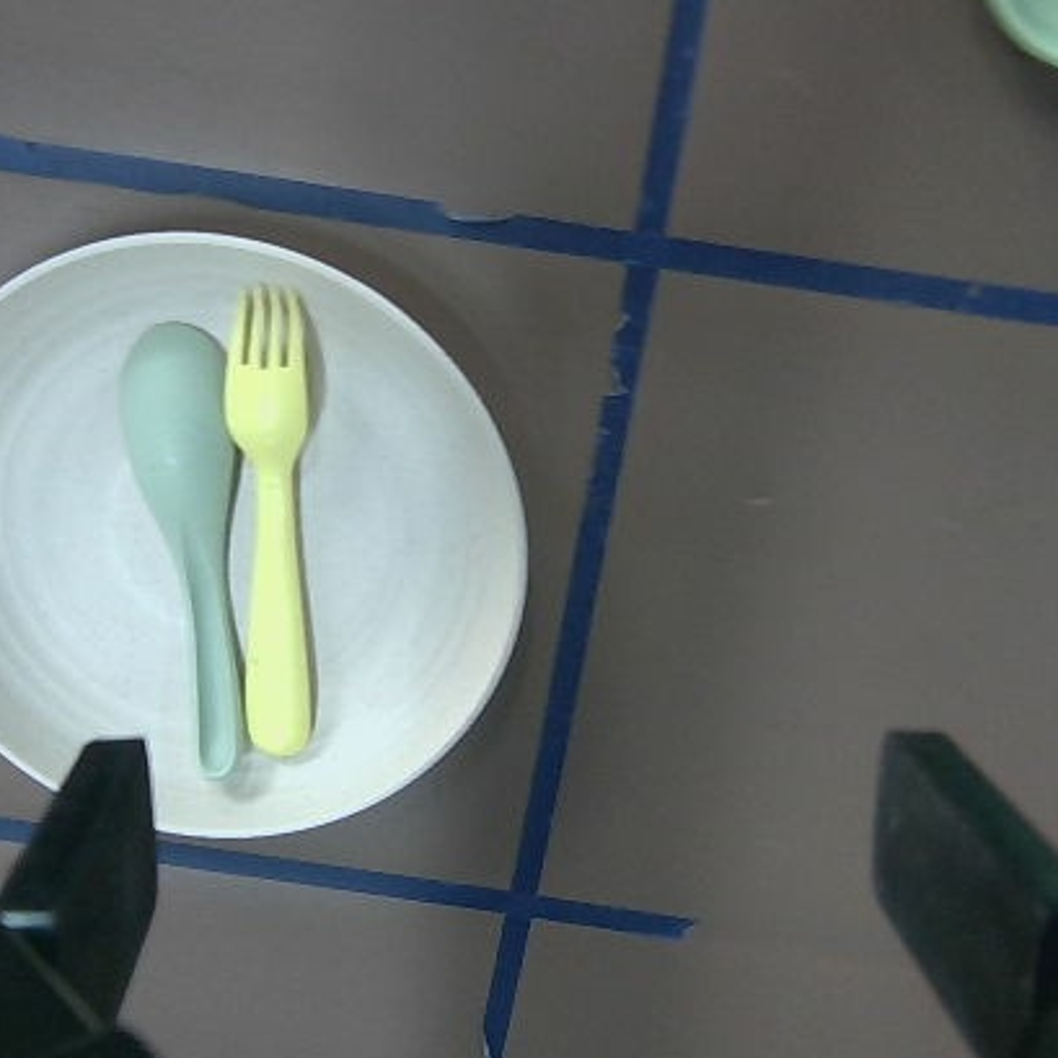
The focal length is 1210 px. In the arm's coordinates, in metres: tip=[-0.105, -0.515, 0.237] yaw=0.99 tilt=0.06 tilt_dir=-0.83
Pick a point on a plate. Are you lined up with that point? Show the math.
Plate: pixel (27, 554)
Where the gripper would land: (488, 416)
Offset right in the image ≈ -0.151 m
Offset up in the image ≈ -0.047 m
Image right, in the arm's axes = (cos(yaw), sin(yaw)) = (cos(0.99), sin(0.99)) = (0.549, 0.836)
Image up, in the arm's axes = (-sin(yaw), cos(yaw)) = (-0.836, 0.549)
Move = offset right · image right + offset up · image up = -0.151 · (0.549, 0.836) + (-0.047) · (-0.836, 0.549) = (-0.044, -0.152) m
Target = tip + move = (-0.105, -0.515) + (-0.044, -0.152) = (-0.149, -0.667) m
Length of the move = √((-0.044)² + (-0.152)²) = 0.158 m
Lined up (within 0.02 m)? 0.158 ≥ 0.02, so no
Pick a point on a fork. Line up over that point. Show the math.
Fork: pixel (267, 412)
Where the gripper would land: (488, 416)
Offset right in the image ≈ -0.067 m
Offset up in the image ≈ 0.002 m
Image right, in the arm's axes = (cos(yaw), sin(yaw)) = (cos(0.99), sin(0.99)) = (0.549, 0.836)
Image up, in the arm's axes = (-sin(yaw), cos(yaw)) = (-0.836, 0.549)
Move = offset right · image right + offset up · image up = -0.067 · (0.549, 0.836) + 0.002 · (-0.836, 0.549) = (-0.038, -0.055) m
Target = tip + move = (-0.105, -0.515) + (-0.038, -0.055) = (-0.143, -0.570) m
Length of the move = √((-0.038)² + (-0.055)²) = 0.067 m
Lined up to begin with (within 0.02 m)? 0.067 ≥ 0.02, so no
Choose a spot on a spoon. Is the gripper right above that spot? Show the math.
Spoon: pixel (172, 399)
Where the gripper would land: (488, 416)
Offset right in the image ≈ -0.096 m
Offset up in the image ≈ 0.006 m
Image right, in the arm's axes = (cos(yaw), sin(yaw)) = (cos(0.99), sin(0.99)) = (0.549, 0.836)
Image up, in the arm's axes = (-sin(yaw), cos(yaw)) = (-0.836, 0.549)
Move = offset right · image right + offset up · image up = -0.096 · (0.549, 0.836) + 0.006 · (-0.836, 0.549) = (-0.058, -0.077) m
Target = tip + move = (-0.105, -0.515) + (-0.058, -0.077) = (-0.163, -0.592) m
Length of the move = √((-0.058)² + (-0.077)²) = 0.096 m
Lined up (within 0.02 m)? 0.096 ≥ 0.02, so no
